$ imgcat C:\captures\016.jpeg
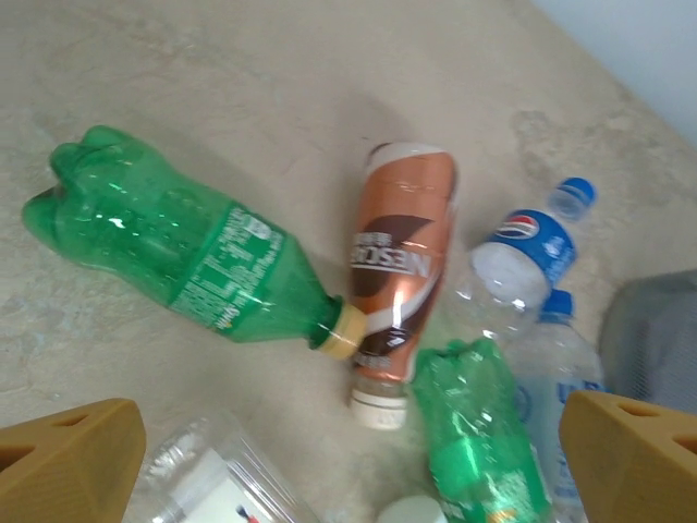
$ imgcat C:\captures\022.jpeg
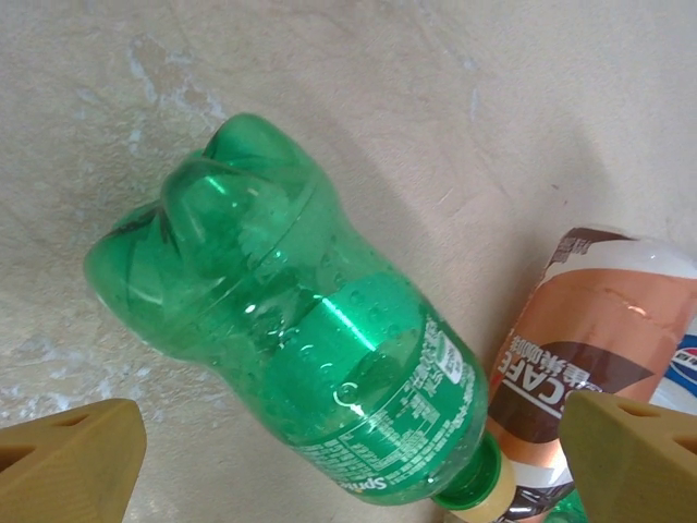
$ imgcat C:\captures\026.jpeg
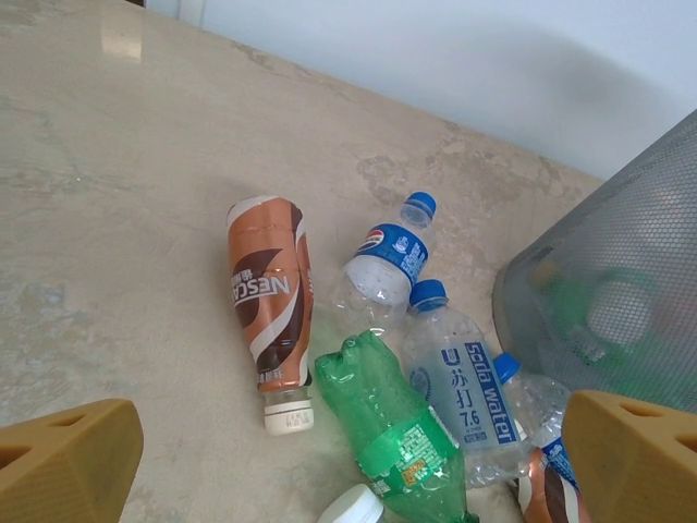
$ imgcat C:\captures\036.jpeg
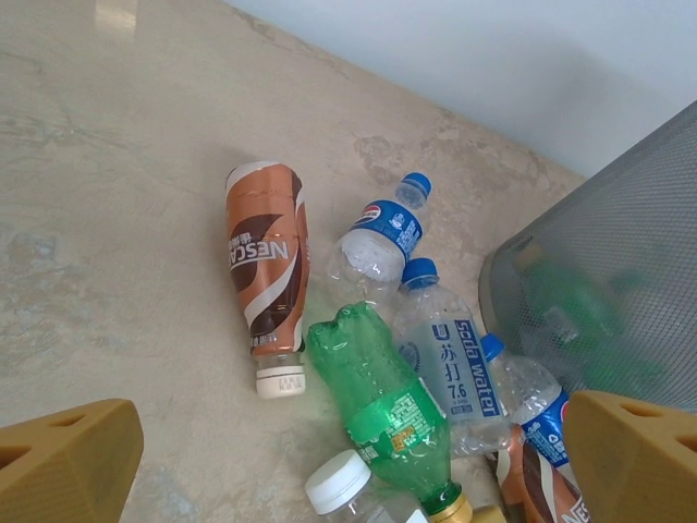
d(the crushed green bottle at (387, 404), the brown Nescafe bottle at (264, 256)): 124 mm
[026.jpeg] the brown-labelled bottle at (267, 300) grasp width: 50 mm
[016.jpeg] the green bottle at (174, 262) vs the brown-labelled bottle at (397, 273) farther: The brown-labelled bottle
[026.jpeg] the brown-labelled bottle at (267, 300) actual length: 161 mm
